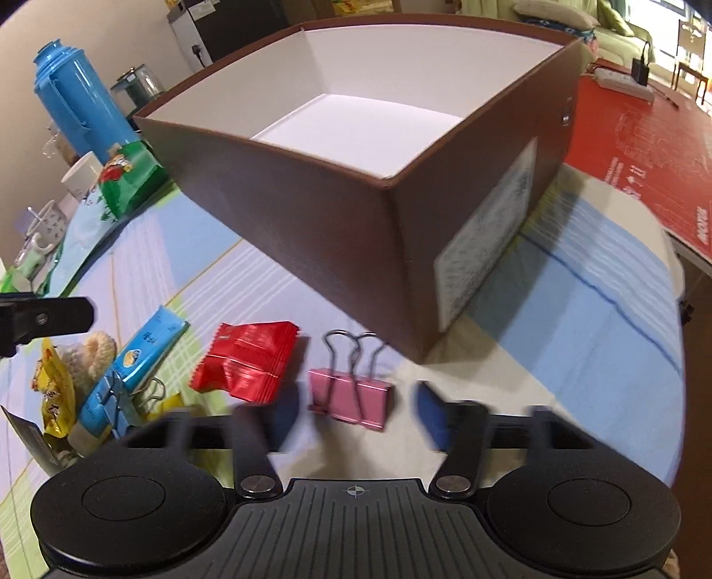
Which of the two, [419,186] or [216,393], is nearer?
[419,186]

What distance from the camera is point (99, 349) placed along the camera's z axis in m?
0.224

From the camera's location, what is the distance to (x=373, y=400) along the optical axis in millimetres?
158

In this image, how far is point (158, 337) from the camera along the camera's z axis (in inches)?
8.73

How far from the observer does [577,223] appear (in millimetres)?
198

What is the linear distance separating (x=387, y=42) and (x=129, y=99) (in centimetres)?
65.0

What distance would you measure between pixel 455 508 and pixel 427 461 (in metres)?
0.106

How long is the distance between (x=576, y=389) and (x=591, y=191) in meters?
0.172

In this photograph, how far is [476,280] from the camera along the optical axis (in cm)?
16.9

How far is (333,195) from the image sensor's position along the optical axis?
10.1cm

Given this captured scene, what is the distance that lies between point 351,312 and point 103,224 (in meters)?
0.355

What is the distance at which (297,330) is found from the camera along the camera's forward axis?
0.190 m

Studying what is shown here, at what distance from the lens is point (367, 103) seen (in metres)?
0.353

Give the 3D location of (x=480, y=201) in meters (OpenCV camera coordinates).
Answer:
(0.050, -0.042, 0.121)

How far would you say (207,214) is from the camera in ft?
0.989

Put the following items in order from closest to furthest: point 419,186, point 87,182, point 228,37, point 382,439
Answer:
point 419,186
point 382,439
point 87,182
point 228,37

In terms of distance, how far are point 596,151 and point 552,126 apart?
32.9cm

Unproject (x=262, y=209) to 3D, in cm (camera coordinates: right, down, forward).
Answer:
(-4.9, -5.3, 16.7)

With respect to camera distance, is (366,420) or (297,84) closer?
(366,420)

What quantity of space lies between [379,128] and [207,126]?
0.197m

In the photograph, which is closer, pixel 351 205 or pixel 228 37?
pixel 351 205

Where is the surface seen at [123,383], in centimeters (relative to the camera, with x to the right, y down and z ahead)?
(-16.5, 5.4, 19.3)

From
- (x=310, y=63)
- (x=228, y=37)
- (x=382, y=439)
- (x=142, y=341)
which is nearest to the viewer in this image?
(x=382, y=439)
